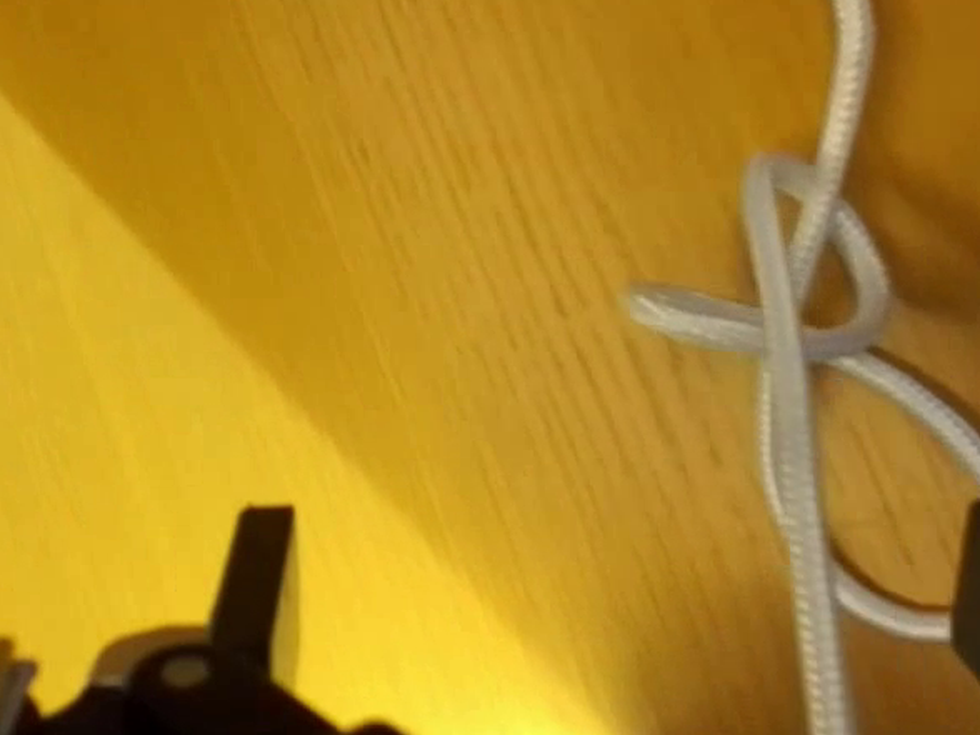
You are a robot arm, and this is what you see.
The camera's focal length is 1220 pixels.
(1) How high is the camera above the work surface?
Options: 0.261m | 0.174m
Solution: 0.261m
